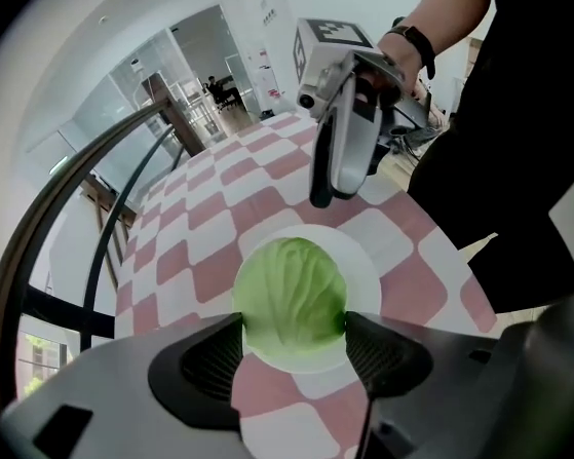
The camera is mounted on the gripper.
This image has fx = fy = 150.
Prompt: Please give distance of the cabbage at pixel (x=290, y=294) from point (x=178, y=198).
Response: about 387mm

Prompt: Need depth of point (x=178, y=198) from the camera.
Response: about 337mm

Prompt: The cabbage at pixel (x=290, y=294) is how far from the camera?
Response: about 81mm

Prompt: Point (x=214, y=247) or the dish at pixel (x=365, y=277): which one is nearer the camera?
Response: the dish at pixel (x=365, y=277)

